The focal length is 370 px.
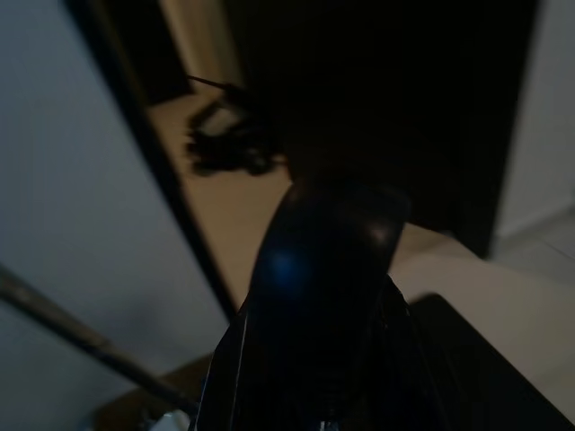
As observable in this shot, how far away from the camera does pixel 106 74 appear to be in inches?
23.57

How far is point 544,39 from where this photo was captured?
0.845 metres

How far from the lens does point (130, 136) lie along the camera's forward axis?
0.663 metres

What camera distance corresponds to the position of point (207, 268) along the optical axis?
2.831 feet

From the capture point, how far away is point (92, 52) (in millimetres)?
575

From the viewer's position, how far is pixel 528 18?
0.818 meters

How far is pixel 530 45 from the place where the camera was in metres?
0.837

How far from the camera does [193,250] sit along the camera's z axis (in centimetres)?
82.8
